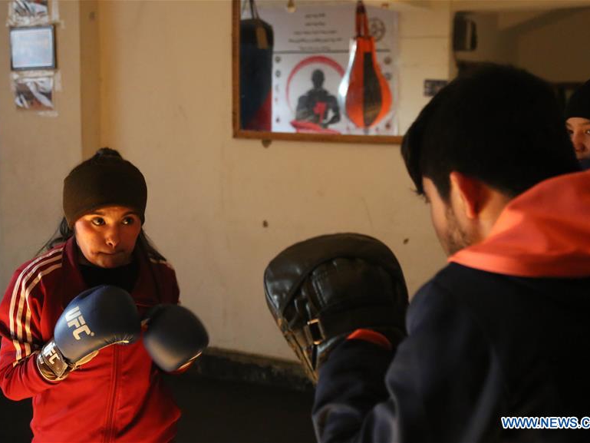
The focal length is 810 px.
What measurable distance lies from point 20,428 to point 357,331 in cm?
284

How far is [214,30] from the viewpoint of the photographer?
4.02 m

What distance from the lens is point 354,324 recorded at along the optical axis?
1.14 meters

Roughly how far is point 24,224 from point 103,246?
2943 mm

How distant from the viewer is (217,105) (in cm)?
407

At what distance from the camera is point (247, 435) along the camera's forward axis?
3.51 meters

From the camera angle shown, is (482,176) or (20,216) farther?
(20,216)

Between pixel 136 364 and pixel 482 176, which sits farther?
pixel 136 364

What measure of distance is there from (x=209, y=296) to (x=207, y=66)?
119cm

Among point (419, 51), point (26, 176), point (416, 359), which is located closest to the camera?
point (416, 359)

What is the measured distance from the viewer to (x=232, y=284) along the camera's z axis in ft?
13.7

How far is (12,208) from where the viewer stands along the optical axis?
4.57 m

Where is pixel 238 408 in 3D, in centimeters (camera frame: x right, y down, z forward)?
(-27, 88, 383)

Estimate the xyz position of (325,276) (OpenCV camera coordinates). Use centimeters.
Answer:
(4, 8, 119)

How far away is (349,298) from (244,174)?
2944 millimetres

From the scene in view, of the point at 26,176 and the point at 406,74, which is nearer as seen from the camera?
the point at 406,74

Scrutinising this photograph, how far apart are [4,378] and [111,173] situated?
50 cm

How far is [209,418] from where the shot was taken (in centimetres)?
369

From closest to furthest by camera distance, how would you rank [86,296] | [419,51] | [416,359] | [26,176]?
[416,359]
[86,296]
[419,51]
[26,176]

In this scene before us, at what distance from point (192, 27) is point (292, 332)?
3.12m

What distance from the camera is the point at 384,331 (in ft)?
3.71

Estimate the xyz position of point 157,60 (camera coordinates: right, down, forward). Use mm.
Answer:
(-712, -836, 4184)

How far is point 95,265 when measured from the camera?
6.14 ft
